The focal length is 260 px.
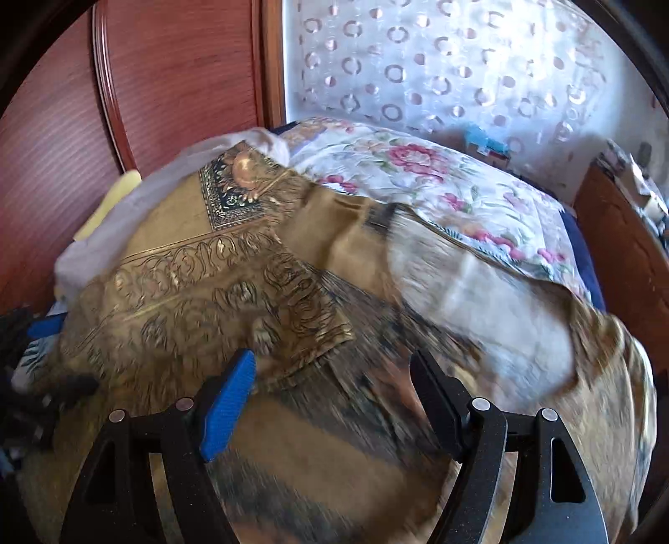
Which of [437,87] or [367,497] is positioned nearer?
[367,497]

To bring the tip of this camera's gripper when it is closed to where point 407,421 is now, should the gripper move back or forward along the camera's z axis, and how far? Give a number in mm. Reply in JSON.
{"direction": "back", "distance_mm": 23}

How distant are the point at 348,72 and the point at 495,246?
1.723 metres

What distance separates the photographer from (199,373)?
122 millimetres

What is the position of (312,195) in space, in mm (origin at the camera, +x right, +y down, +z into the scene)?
(-18, -75, 207)

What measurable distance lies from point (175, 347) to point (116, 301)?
70 millimetres

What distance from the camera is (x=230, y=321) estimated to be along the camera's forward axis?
140mm

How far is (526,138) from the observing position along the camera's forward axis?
1.162 metres

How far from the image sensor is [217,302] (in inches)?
5.80

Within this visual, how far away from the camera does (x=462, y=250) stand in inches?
6.88

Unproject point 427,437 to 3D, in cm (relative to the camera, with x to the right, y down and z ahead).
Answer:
(4.4, 7.1, 10.1)

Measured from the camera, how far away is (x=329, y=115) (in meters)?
1.761

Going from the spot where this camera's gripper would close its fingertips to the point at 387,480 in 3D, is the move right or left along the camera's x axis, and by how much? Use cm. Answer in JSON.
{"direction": "right", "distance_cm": 2.3}

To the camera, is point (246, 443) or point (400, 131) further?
point (400, 131)

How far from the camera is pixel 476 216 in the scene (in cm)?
66.3

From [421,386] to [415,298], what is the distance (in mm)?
65

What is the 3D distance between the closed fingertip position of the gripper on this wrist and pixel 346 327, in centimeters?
1.6

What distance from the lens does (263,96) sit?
3.195 ft

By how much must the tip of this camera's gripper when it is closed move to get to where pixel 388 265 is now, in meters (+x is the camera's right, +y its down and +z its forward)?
(0.034, -0.049, 0.034)

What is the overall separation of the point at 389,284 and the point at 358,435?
0.088 meters

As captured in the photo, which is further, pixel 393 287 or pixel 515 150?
pixel 515 150

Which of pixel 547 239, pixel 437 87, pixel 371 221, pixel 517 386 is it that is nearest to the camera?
pixel 517 386

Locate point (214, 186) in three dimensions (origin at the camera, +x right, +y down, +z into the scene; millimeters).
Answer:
(-105, -87, 200)

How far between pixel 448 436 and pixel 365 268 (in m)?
0.113

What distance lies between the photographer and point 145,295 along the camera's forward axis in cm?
14.6

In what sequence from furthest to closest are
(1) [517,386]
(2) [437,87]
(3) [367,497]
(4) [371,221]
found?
(2) [437,87]
(4) [371,221]
(1) [517,386]
(3) [367,497]

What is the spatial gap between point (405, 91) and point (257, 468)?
6.531 ft
